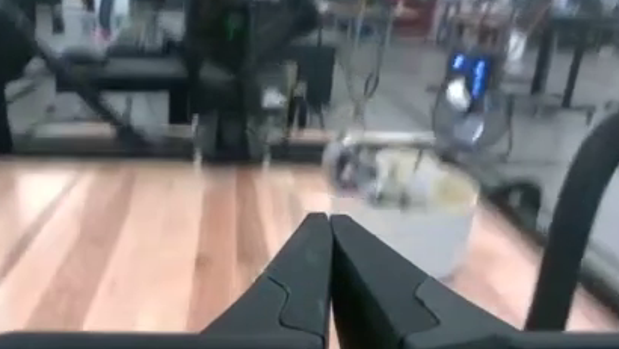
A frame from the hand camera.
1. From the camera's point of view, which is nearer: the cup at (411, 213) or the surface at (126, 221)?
the cup at (411, 213)
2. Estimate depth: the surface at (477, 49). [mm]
4641 millimeters
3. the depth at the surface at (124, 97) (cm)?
106.2 centimeters
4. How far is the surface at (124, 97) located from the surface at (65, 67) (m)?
0.389 meters
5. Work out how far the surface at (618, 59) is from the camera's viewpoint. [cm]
440.7 centimeters
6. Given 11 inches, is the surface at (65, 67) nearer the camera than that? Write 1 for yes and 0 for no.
0
